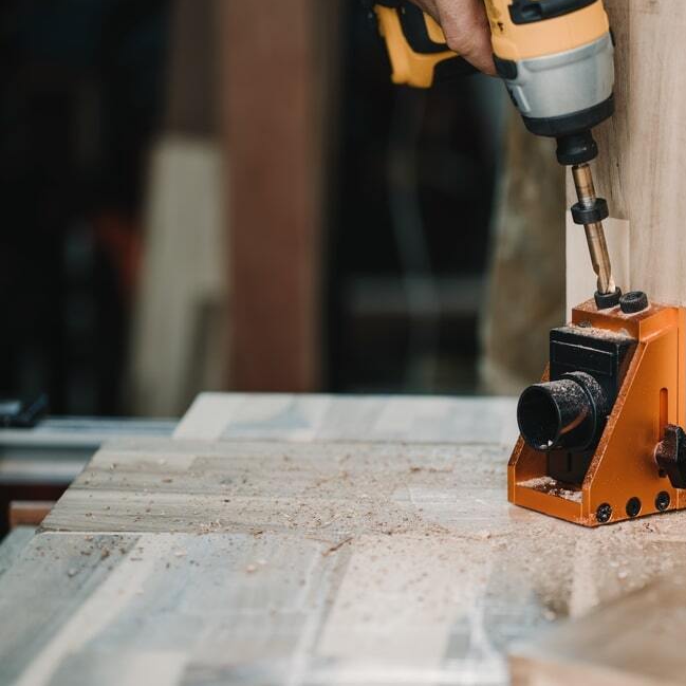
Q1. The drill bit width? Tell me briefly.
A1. 1.1 cm

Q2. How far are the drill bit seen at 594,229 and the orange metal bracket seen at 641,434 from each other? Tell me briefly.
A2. About 12.0 cm.

